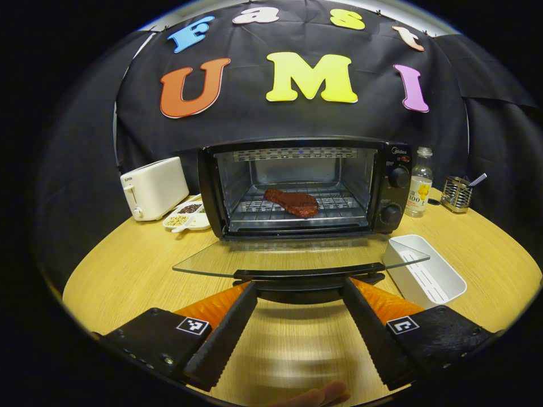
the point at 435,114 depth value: 437mm
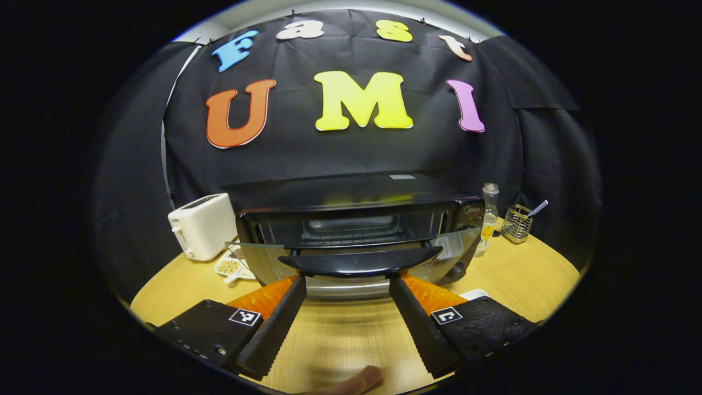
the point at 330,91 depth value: 477mm
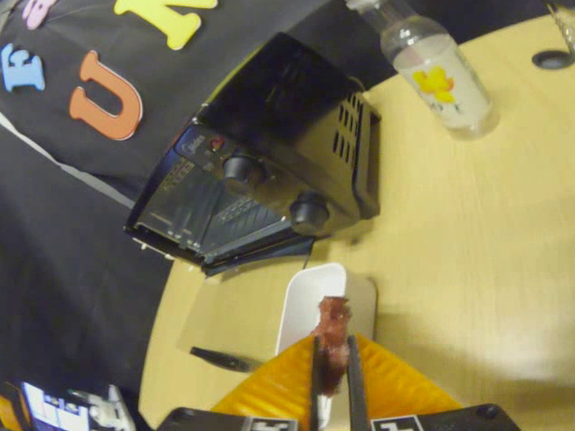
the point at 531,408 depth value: 78mm
